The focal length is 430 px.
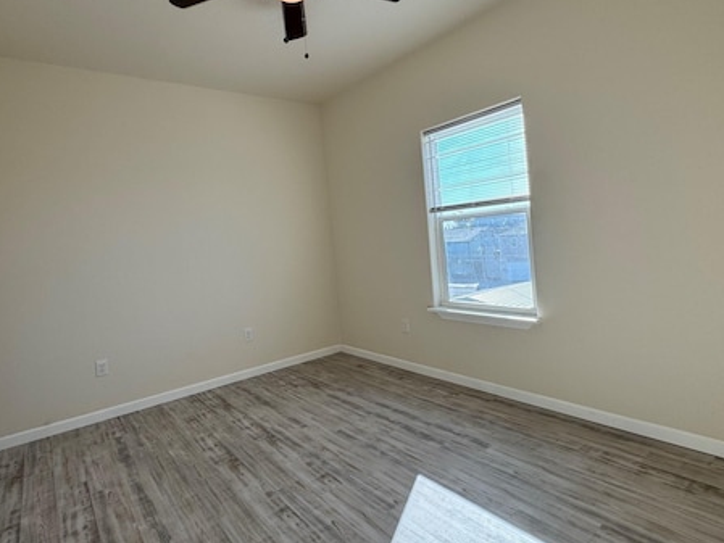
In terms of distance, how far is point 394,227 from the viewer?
392 centimetres

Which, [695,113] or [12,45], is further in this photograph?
[12,45]

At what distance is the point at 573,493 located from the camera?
2.07 meters

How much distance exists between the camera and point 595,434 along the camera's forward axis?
2.59 m

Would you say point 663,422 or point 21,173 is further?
point 21,173

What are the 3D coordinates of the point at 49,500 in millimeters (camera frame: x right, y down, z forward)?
(-1652, 1200, 2307)

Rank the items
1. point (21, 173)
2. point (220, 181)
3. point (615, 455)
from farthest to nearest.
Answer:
1. point (220, 181)
2. point (21, 173)
3. point (615, 455)

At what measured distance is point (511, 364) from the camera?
10.3ft

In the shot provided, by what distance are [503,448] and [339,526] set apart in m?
1.06

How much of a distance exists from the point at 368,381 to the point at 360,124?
7.83ft

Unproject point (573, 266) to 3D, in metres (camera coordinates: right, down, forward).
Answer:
(1.30, -0.04, 2.70)

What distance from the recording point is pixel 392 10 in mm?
2738

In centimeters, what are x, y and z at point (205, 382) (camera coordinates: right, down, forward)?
(-138, 97, 383)

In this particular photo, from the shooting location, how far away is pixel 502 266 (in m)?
3.14

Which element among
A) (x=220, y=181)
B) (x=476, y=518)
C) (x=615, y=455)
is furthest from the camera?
(x=220, y=181)

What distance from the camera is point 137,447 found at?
284 cm

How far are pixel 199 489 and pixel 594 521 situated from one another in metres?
1.88

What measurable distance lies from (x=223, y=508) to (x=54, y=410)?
1845 millimetres

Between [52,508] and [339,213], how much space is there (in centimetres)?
324

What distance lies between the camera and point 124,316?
3.43 m

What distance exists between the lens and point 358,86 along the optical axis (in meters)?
4.05

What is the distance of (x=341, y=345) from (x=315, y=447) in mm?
2109

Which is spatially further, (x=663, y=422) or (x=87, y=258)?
(x=87, y=258)
